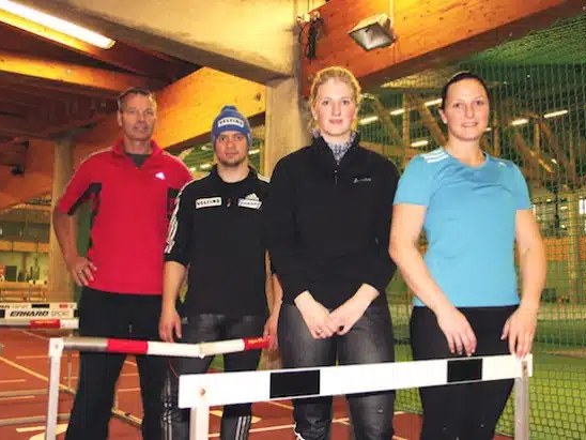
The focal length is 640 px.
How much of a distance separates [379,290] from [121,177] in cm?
139

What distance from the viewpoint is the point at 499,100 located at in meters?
6.98

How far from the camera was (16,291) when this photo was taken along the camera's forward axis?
25.0m

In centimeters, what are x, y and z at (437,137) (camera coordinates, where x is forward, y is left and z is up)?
(888, -203, 115)

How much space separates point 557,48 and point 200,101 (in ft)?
15.0

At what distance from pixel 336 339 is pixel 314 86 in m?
0.83

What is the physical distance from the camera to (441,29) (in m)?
4.77

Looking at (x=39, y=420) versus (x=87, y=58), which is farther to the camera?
(x=87, y=58)

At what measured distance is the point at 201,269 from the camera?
8.55 feet

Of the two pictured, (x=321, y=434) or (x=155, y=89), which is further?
(x=155, y=89)

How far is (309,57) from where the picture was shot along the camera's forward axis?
6023 mm

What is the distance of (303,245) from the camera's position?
200 centimetres

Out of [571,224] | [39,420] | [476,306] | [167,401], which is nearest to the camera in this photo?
[476,306]

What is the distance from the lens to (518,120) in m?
8.22

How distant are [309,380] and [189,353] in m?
0.71

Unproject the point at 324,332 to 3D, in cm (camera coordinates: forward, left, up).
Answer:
(191, -9, -34)

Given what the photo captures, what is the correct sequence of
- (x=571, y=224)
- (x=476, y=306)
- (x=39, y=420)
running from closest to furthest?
(x=476, y=306) < (x=39, y=420) < (x=571, y=224)

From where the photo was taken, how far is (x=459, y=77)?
201 cm

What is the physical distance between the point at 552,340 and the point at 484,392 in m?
10.7

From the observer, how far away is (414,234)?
189cm

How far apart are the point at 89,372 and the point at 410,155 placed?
21.7 feet

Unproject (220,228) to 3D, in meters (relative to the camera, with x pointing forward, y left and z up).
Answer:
(2.61, 0.30, -0.04)
